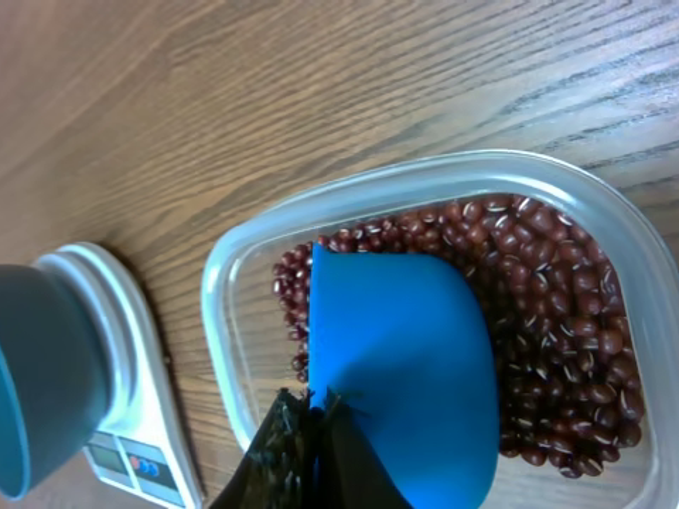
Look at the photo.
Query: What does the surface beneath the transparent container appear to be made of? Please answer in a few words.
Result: Wood with visible grain
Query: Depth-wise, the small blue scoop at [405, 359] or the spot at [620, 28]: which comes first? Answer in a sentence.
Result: Weighing the small blue scoop at [405, 359] against the spot at [620, 28] for camera distance, the nearer is the small blue scoop at [405, 359].
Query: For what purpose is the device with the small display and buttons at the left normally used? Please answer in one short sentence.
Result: It is normally used to weigh items such as food ingredients.
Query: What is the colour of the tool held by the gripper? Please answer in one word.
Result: Blue
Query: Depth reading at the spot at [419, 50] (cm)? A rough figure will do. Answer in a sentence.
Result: In camera coordinates, the spot at [419, 50] has a depth of 19 cm.
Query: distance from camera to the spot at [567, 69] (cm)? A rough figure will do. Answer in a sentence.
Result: Relative to the camera, the spot at [567, 69] sits at a depth of 16 cm.
